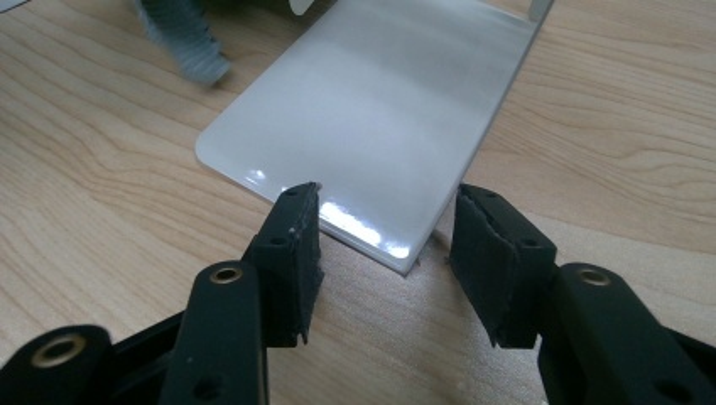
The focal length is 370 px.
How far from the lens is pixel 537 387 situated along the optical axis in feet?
0.303

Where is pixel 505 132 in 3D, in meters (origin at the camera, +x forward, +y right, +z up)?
(0.134, 0.054, 0.026)

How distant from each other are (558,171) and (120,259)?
0.144 m

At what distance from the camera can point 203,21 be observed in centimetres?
14.5

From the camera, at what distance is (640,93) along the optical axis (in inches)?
5.71

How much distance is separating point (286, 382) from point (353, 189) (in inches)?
2.34

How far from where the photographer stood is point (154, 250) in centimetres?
11.0

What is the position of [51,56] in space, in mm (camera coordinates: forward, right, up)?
(153, -129, 61)

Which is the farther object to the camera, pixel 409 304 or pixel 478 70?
pixel 478 70

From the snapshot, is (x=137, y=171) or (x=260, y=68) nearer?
(x=137, y=171)

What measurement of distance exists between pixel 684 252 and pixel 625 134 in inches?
1.84

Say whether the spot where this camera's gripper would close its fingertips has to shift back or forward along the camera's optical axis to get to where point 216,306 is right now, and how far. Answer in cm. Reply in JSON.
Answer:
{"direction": "back", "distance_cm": 5.5}

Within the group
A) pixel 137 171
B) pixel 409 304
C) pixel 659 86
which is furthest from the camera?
pixel 659 86

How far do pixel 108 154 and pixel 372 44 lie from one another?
110 millimetres

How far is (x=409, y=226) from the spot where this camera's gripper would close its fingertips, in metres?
0.008

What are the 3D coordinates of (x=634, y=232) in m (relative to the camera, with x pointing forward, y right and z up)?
(0.115, 0.087, -0.009)

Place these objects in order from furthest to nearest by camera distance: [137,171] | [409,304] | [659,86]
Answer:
1. [659,86]
2. [137,171]
3. [409,304]

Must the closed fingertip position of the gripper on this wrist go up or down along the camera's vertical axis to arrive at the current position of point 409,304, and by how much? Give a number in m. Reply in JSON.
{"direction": "down", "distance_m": 0.022}

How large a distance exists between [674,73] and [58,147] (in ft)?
0.790

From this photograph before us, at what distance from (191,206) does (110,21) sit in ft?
0.371

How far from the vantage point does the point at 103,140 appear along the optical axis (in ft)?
0.430

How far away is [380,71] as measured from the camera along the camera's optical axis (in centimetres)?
14.8

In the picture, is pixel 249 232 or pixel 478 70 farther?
pixel 478 70

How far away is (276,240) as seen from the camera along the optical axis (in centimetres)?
6.9

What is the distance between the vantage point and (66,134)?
132 mm

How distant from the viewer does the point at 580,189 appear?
0.401 feet

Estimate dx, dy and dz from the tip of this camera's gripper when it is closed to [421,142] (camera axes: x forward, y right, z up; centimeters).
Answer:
(1.8, 1.4, 2.8)
